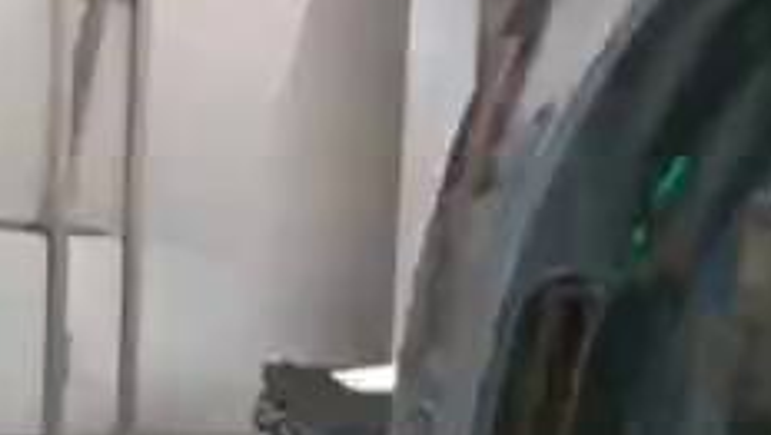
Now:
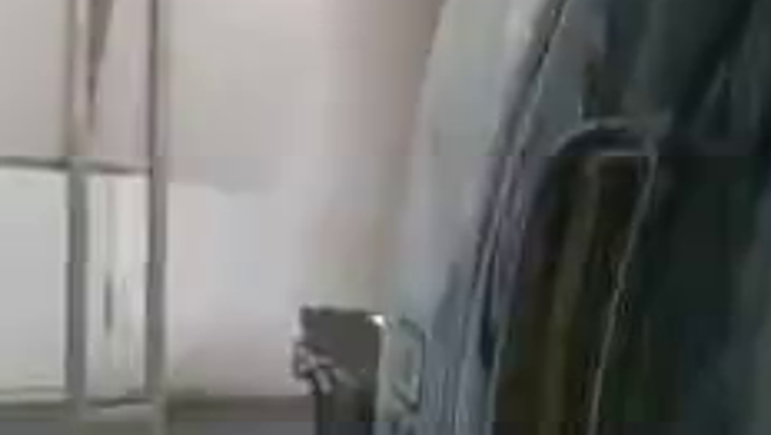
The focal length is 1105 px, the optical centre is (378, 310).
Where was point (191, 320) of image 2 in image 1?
[153, 373]
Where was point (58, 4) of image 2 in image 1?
[42, 78]
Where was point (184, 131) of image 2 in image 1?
[157, 195]
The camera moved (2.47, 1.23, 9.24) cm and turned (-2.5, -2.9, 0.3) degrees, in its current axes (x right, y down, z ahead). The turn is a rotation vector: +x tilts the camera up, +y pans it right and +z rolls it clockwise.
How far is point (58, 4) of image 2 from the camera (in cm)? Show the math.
Match in image 1: (42, 78)
Lens distortion: small
Corrected for the turn = (42, 78) rotated by (2.5, 2.9, -0.3) degrees = (98, 32)
Disparity in x = 98 − 58 = 40 px
Pixels from centre = 98 − 378 = -280 px
Depth = (focal length × move right − pixels from centre × move ahead) / disparity = (1105 × 2.47 − (-280) × 9.24) / 40 = (2729.35 − (-2587.2)) / 40 = 5316.55 / 40 = 132.9 cm
